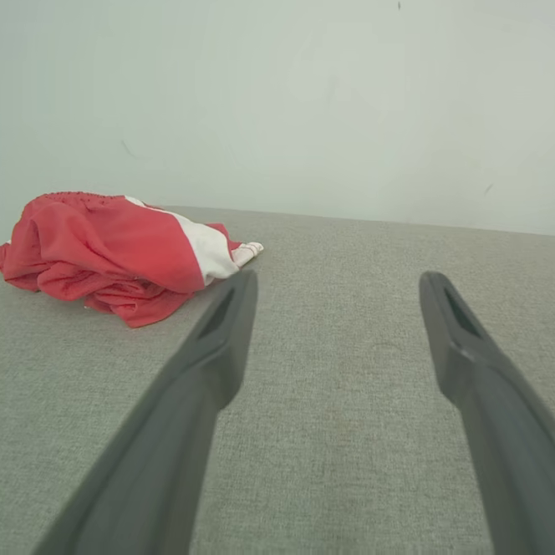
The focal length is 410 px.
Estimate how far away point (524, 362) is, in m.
0.281
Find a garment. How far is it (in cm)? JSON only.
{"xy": [101, 248], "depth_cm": 27.8}
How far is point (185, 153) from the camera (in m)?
0.654
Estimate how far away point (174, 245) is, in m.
0.295
